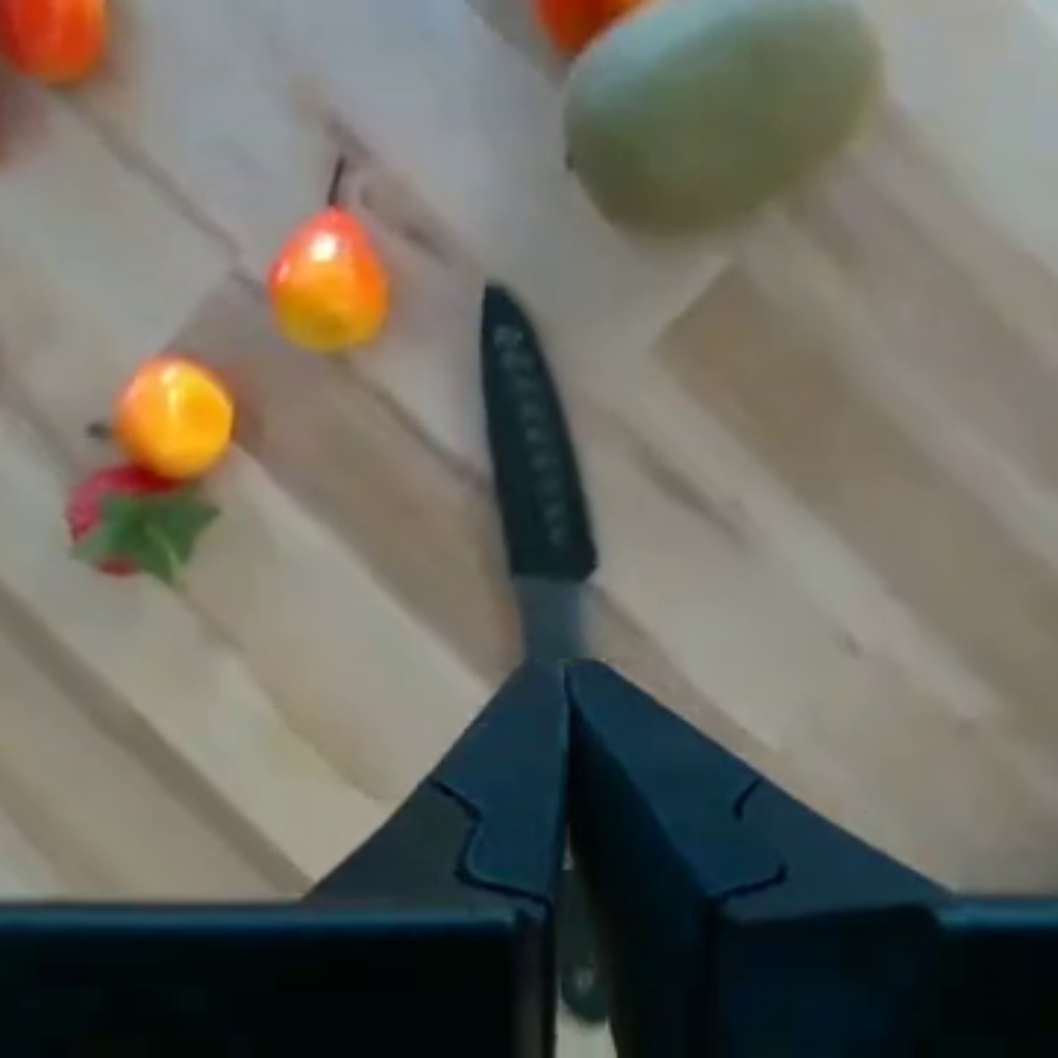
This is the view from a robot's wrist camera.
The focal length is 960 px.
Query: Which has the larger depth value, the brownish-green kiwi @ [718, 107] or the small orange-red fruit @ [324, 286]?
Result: the small orange-red fruit
